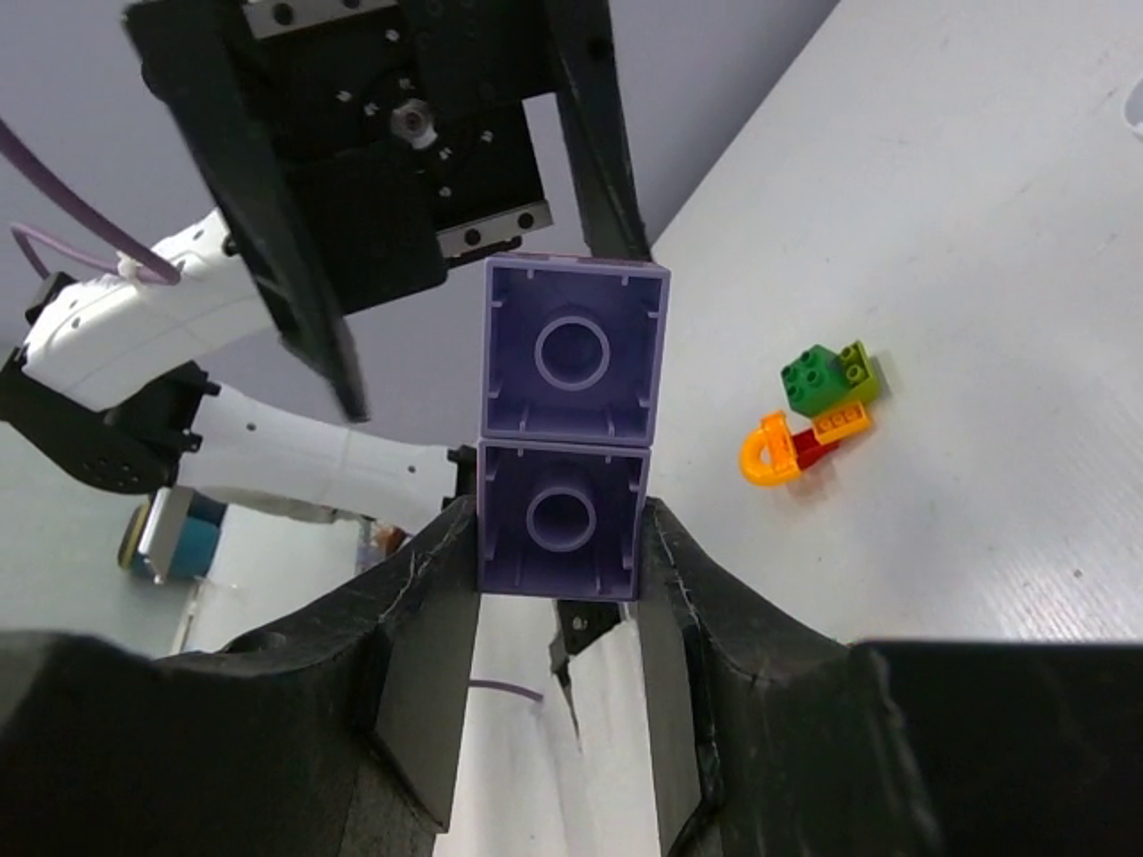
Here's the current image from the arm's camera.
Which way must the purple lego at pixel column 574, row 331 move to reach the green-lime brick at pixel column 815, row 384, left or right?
Right.
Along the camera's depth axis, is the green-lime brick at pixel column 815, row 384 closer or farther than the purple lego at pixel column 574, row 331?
Farther.
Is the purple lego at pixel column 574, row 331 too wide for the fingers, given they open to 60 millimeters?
No.
